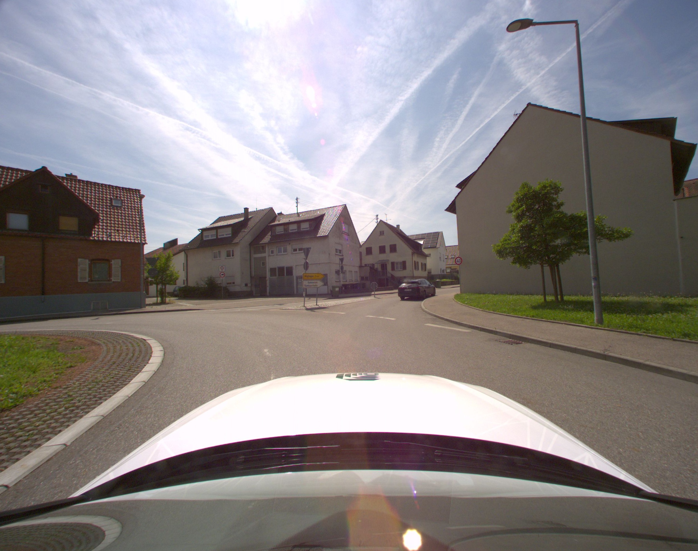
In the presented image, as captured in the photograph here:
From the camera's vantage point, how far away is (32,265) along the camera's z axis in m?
15.4

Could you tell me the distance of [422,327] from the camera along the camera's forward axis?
324 inches

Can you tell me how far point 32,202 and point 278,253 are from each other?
1842cm

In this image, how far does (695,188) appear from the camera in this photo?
26.3 meters

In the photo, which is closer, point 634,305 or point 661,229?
point 634,305

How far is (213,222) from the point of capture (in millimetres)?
37925

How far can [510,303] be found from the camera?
11296 mm

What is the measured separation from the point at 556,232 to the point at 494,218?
27.4ft

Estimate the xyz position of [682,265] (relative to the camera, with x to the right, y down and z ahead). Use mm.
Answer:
(14553, -380, 11552)

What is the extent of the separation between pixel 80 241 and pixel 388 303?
20156mm

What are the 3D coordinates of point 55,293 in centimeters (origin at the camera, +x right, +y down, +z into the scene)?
(-1834, 121, 1603)

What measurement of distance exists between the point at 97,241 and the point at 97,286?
2.96 metres

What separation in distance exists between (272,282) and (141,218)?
13.5 meters

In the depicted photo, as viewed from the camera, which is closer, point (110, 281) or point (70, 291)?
point (70, 291)

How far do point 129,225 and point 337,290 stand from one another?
1685 cm

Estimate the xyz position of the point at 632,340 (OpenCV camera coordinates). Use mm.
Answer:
(5766, 1361, 5394)

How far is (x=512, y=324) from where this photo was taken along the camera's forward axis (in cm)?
774

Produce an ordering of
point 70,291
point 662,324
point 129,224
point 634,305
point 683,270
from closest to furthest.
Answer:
point 662,324 < point 634,305 < point 683,270 < point 70,291 < point 129,224

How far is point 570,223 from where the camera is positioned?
933cm

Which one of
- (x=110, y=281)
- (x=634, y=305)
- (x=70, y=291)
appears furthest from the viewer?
(x=110, y=281)

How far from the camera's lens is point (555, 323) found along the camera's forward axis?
7446mm

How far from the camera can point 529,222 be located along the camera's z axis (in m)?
10.1

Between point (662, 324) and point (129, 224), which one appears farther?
point (129, 224)
